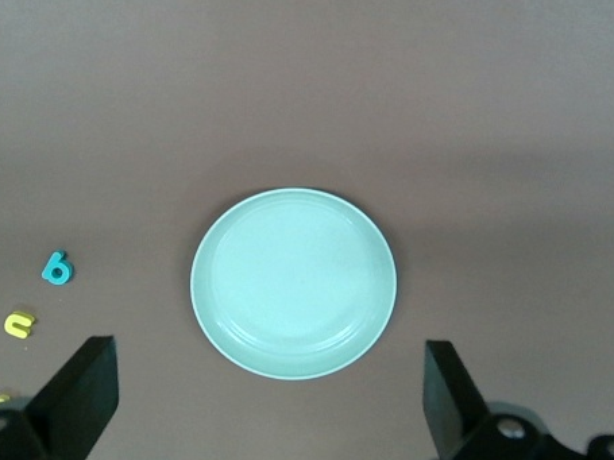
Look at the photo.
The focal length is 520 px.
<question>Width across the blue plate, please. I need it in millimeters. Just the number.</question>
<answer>197</answer>
